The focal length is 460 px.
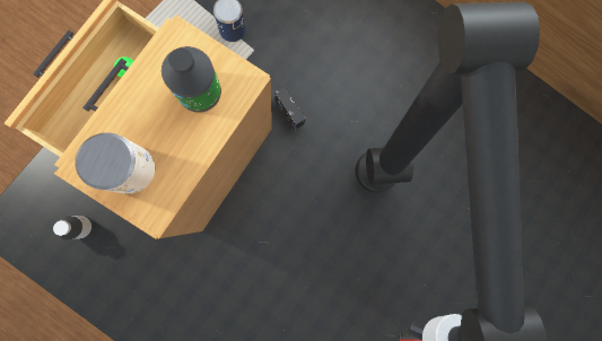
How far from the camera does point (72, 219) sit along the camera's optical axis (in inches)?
40.57

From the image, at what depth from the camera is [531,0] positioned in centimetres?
100.1

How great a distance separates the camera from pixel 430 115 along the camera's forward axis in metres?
0.69

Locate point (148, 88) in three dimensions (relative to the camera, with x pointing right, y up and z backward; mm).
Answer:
(-236, 128, -725)

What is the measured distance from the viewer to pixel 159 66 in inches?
28.73

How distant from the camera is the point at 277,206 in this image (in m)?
1.14

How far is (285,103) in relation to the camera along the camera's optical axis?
1100mm

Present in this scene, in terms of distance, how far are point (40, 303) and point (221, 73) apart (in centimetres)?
148.9

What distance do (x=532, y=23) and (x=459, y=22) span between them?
0.08 metres

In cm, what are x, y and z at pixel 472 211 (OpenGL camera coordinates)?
(22.6, -5.4, -59.8)

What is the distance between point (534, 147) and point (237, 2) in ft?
2.78

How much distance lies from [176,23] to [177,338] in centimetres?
72.4

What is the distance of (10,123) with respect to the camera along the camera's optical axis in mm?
798

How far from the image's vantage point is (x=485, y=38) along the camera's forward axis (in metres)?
0.50

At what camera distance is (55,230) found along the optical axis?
1.00m

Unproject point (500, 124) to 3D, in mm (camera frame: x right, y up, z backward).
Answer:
(238, 55, -535)

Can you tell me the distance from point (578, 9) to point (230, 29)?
77.3cm
